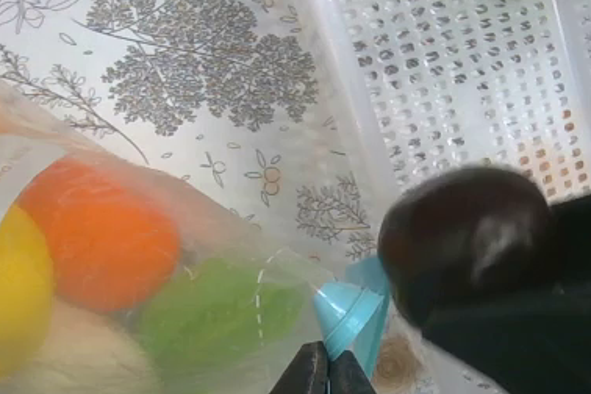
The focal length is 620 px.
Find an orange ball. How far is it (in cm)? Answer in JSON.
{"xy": [114, 244], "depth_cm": 26.3}
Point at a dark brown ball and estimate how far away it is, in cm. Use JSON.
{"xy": [468, 236], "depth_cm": 19.4}
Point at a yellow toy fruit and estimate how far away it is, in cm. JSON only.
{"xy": [10, 305], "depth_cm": 24.3}
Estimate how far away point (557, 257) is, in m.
0.213
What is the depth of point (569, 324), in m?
0.172
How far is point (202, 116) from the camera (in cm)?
34.3
